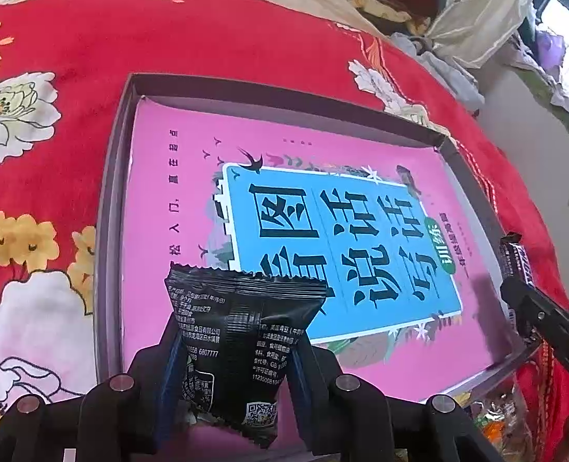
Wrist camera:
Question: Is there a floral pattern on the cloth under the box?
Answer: Yes, the cloth has flowers printed on it.

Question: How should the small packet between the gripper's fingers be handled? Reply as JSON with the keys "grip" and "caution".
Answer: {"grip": "hold it gently by its sides", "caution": "avoid squeezing hard, as the wrapper could tear or the contents could be crushed"}

Question: Tell me how far into the scene the small black snack packet at pixel [240, 341] sits, measured from the camera. Measure in centimeters.
Answer: 9.6 centimeters

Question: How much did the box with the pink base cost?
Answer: I can't tell what the box cost from this photo.

Question: Depth to the shallow grey box at pixel [112, 196], please. Measure in centimeters.
Answer: 13.1 centimeters

